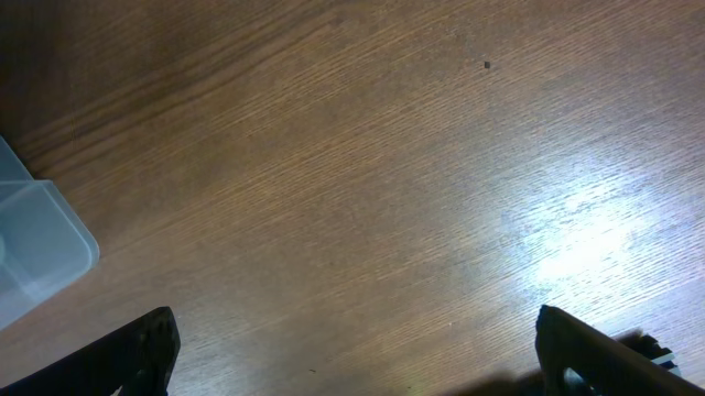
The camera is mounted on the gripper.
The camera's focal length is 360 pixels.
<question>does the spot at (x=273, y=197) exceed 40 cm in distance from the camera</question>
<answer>Nope.</answer>
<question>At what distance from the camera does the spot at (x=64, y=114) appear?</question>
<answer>Approx. 26.0 cm.</answer>
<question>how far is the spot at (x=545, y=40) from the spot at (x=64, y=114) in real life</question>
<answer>Approx. 34.7 cm.</answer>
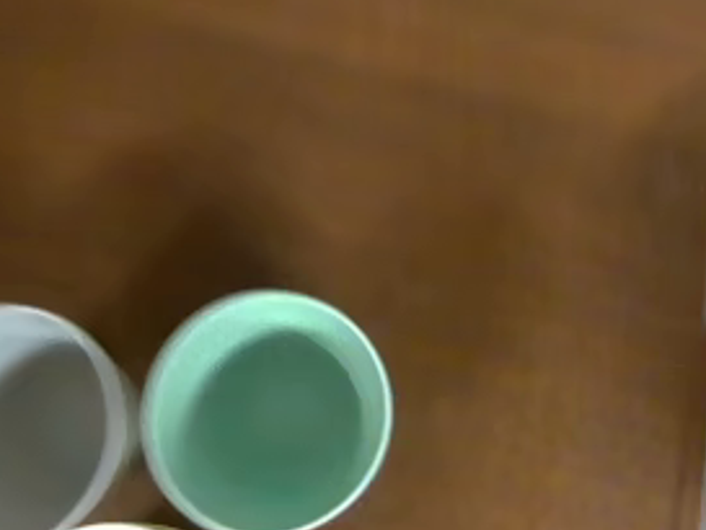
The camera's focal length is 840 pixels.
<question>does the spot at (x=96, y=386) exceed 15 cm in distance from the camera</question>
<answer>Yep.</answer>
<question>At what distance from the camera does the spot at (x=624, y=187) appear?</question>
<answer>Approx. 36.7 cm.</answer>
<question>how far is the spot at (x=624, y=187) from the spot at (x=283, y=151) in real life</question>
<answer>Approx. 15.0 cm.</answer>
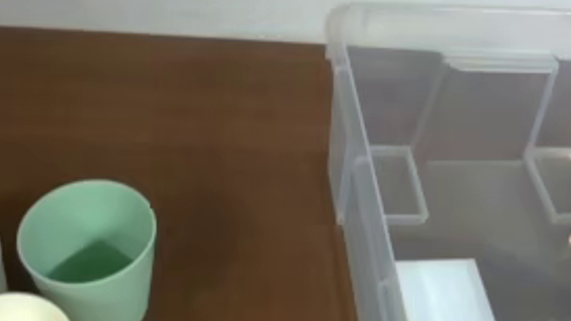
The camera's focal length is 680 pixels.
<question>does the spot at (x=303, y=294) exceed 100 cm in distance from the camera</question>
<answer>Nope.</answer>
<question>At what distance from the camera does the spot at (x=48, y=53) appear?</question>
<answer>Approx. 62.5 cm.</answer>
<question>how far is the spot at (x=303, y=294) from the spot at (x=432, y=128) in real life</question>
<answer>Approx. 18.3 cm.</answer>
